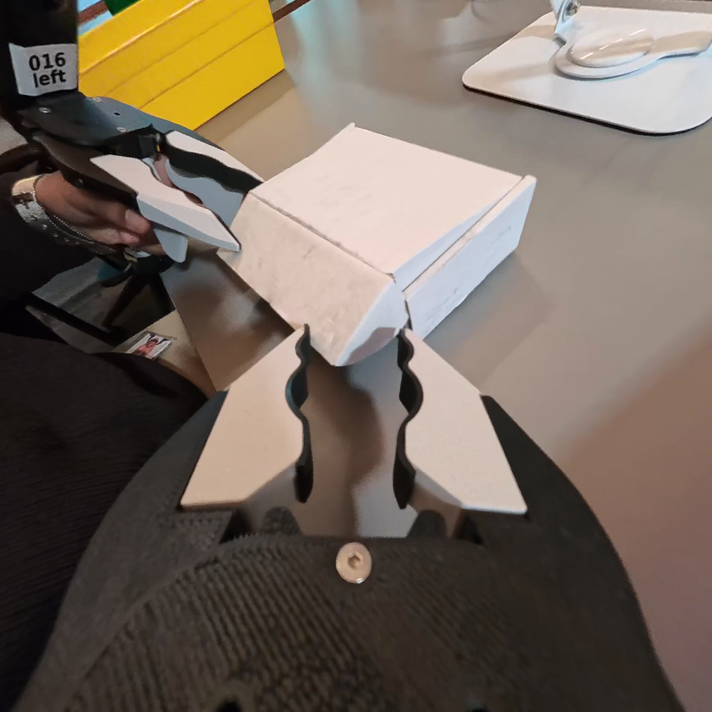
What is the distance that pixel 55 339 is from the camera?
39.7 centimetres

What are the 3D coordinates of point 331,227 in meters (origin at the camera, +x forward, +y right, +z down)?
(0.168, -0.014, -0.072)

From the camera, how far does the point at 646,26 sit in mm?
282

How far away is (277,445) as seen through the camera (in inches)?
2.95

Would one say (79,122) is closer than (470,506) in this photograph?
No

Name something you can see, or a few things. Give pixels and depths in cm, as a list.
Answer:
- yellow bin [185, 65]: 38.9 cm
- box [385, 216]: 16.5 cm

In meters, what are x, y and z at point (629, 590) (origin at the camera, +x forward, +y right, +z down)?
(0.050, 0.046, 0.039)

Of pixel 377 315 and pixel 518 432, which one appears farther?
pixel 377 315

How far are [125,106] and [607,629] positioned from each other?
1.201 ft

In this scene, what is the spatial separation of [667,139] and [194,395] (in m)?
0.454

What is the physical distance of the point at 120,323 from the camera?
1319mm

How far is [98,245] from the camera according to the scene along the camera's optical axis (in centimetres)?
28.0

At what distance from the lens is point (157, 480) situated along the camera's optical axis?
0.219 feet

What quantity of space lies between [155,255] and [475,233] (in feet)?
0.903

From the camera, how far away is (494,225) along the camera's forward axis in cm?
16.3

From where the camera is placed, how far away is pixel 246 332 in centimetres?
24.0

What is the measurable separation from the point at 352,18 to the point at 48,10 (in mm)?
521

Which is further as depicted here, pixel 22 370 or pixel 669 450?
pixel 22 370
